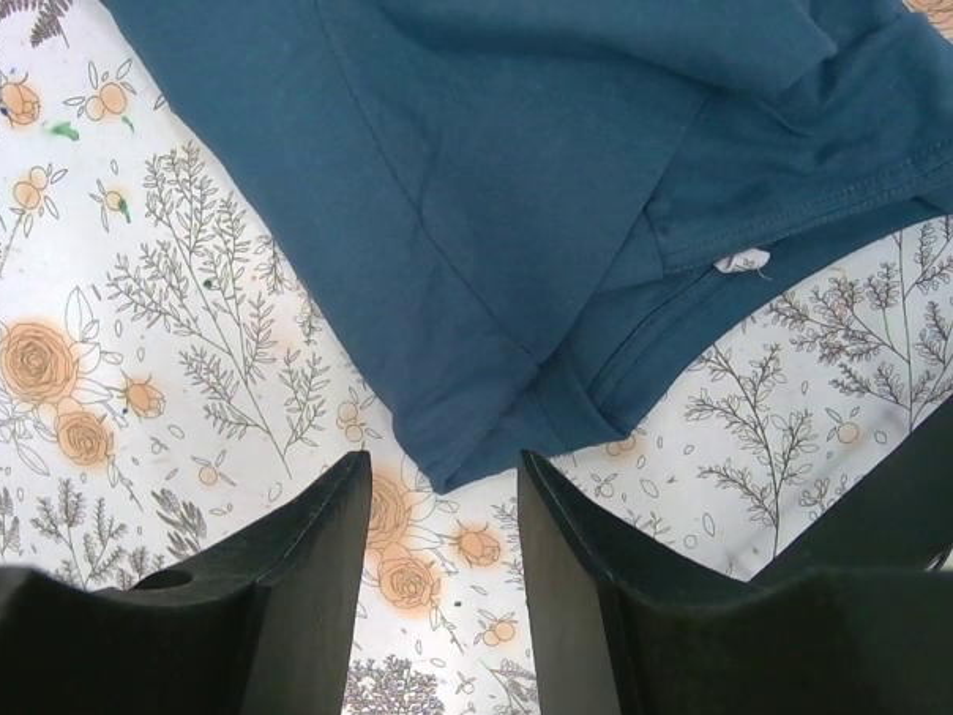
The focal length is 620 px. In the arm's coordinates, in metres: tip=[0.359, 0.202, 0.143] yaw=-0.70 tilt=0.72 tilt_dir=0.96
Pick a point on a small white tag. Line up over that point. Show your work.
Small white tag: pixel (751, 259)
Where the gripper would land: (468, 390)
Offset right in the picture ≈ 0.112 m
Offset up in the picture ≈ 0.052 m
Picture right, in the arm's axes = (cos(yaw), sin(yaw)) = (cos(-0.70), sin(-0.70)) = (0.765, -0.644)
Picture up, in the arm's axes = (-sin(yaw), cos(yaw)) = (0.644, 0.765)
Move = offset right × picture right + offset up × picture up = 0.112 × (0.765, -0.644) + 0.052 × (0.644, 0.765) = (0.119, -0.032) m
Target = tip + move = (0.359, 0.202) + (0.119, -0.032) = (0.478, 0.170) m
Length of the move = √(0.119² + (-0.032)²) = 0.123 m
Already lined up (within 0.02 m)? 0.123 ≥ 0.02, so no
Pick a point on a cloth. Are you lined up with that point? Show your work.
Cloth: pixel (534, 174)
Where the gripper would land: (468, 390)
Offset right in the picture ≈ 0.025 m
Offset up in the picture ≈ 0.085 m
Picture right, in the arm's axes = (cos(yaw), sin(yaw)) = (cos(-0.70), sin(-0.70)) = (0.765, -0.644)
Picture up, in the arm's axes = (-sin(yaw), cos(yaw)) = (0.644, 0.765)
Move = offset right × picture right + offset up × picture up = 0.025 × (0.765, -0.644) + 0.085 × (0.644, 0.765) = (0.074, 0.049) m
Target = tip + move = (0.359, 0.202) + (0.074, 0.049) = (0.433, 0.251) m
Length of the move = √(0.074² + 0.049²) = 0.089 m
Lined up (within 0.02 m)? 0.089 ≥ 0.02, so no
